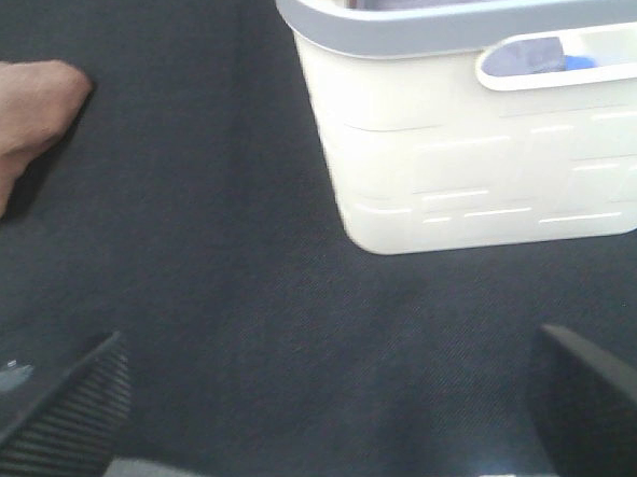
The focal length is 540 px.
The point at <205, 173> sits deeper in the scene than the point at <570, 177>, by fourteen centimetres.
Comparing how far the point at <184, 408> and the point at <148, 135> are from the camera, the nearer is the point at <184, 408>.
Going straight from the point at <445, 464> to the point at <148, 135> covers thirty-five centimetres.
